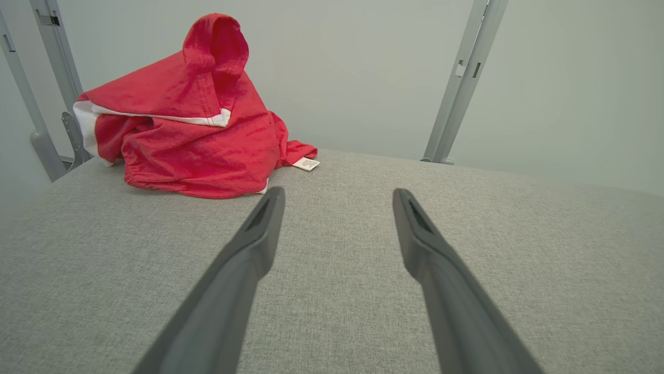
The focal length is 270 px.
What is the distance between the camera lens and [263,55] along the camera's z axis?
0.643 metres

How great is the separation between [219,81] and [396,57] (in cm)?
46.4

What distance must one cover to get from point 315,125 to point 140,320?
0.613 m

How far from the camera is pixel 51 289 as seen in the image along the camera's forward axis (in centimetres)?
19.9

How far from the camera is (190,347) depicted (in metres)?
0.053

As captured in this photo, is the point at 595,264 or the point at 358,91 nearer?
the point at 595,264

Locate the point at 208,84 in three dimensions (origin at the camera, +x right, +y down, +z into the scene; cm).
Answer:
(-14.0, -11.7, 30.1)

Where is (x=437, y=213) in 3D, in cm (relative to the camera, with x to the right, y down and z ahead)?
(12.8, 3.2, 32.5)

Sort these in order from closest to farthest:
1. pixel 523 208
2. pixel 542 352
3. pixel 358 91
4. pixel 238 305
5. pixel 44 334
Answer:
pixel 238 305, pixel 44 334, pixel 542 352, pixel 523 208, pixel 358 91

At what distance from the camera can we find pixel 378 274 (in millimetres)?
243

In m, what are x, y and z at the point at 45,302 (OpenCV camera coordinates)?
(-0.217, 0.088, 0.191)

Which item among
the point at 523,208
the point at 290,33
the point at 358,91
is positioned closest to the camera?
the point at 523,208

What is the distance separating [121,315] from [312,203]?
7.74 inches

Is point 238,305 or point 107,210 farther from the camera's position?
point 107,210

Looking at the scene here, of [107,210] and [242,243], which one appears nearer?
[242,243]

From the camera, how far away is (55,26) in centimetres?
61.5

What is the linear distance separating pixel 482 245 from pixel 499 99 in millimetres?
553

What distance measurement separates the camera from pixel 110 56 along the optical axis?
656mm

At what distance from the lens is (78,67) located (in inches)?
26.52

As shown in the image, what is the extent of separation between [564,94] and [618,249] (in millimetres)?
523

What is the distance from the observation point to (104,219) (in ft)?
0.870

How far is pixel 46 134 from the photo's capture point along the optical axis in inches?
24.40

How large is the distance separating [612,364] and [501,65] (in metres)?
0.643
